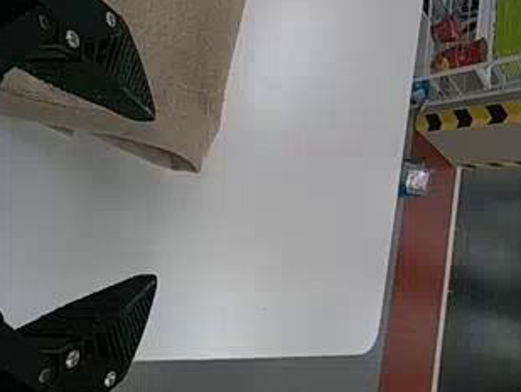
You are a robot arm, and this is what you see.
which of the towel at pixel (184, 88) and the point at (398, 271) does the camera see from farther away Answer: point at (398, 271)
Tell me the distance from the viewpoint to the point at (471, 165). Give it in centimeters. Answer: 270.1
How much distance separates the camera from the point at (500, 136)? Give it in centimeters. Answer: 219.3
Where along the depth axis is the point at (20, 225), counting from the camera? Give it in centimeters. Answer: 26.0
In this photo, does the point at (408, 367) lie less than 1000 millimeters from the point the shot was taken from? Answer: No
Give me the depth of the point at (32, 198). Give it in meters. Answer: 0.265
